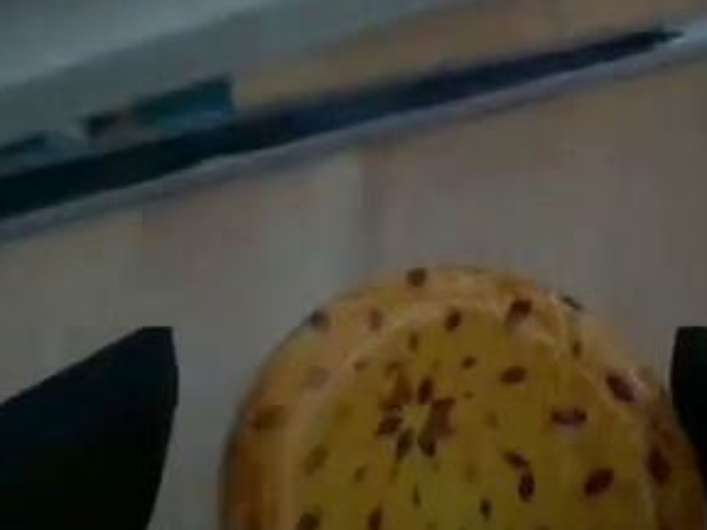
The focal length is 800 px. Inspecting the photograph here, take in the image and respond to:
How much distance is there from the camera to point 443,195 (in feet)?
0.51

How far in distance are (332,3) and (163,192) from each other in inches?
2.07

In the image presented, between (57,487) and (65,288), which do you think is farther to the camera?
(65,288)

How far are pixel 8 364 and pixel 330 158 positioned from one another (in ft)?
0.25

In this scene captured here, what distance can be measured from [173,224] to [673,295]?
3.79 inches

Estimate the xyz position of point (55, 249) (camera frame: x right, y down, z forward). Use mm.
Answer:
(-61, -3, 164)

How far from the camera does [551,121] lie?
0.15 meters

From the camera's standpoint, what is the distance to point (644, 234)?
0.482 ft

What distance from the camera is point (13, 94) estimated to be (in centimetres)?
14.0

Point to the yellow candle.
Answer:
(462,464)

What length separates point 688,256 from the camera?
0.14m

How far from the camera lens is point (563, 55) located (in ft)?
0.49

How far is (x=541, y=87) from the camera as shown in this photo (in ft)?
0.50

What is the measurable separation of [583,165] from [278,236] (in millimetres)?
60

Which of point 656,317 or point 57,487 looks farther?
point 656,317

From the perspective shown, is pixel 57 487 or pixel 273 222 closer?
pixel 57 487

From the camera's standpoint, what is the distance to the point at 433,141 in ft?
0.52

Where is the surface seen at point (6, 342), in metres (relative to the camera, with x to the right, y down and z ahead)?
(-0.070, 0.015, 0.161)
